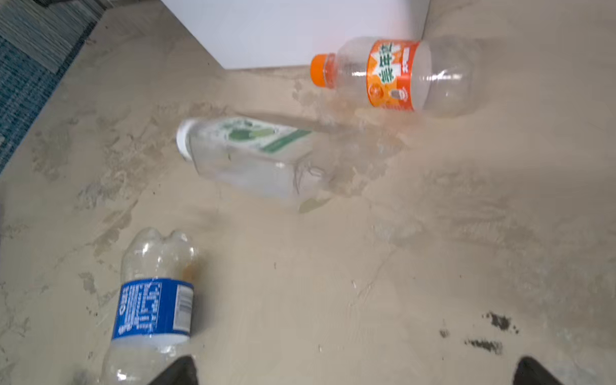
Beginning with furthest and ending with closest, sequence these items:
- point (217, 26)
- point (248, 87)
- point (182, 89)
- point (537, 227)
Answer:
1. point (182, 89)
2. point (248, 87)
3. point (217, 26)
4. point (537, 227)

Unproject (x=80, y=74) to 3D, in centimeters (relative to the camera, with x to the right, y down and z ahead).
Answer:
(-38.7, -19.3, 65.6)

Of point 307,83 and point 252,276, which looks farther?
point 307,83

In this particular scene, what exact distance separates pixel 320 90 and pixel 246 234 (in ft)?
0.547

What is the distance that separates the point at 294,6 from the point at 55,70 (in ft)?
2.030

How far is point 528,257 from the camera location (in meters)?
0.227

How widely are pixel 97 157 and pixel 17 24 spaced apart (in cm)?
35.5

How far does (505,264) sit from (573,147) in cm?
10.4

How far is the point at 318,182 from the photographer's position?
331 mm

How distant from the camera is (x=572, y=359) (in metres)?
0.194

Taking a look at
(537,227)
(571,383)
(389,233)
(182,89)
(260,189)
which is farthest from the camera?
(182,89)

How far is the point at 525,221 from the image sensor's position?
0.236m

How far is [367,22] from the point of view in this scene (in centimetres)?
31.6

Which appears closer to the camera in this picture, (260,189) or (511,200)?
(511,200)

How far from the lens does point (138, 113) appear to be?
1.719 feet

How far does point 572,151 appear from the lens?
0.786ft

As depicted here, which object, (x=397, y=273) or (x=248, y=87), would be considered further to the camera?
(x=248, y=87)

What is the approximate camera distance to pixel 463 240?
25.2 cm

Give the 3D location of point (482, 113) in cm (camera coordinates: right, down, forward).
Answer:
(15.6, -6.6, 28.6)

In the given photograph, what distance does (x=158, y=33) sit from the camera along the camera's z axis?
599 millimetres

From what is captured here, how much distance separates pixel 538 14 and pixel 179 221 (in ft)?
1.365

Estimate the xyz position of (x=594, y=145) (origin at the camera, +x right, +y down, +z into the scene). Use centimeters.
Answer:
(22.0, -3.4, 23.4)

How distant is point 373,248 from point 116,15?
68.8cm
